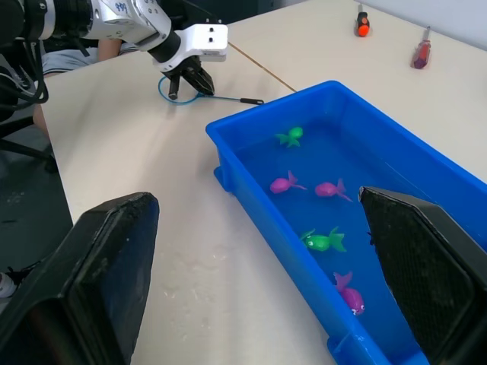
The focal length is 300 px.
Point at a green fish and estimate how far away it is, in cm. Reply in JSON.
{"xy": [290, 138], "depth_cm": 40.9}
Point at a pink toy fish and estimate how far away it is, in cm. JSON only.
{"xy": [281, 184], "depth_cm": 35.8}
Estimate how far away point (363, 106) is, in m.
0.372
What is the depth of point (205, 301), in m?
0.296
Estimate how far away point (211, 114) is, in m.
0.495
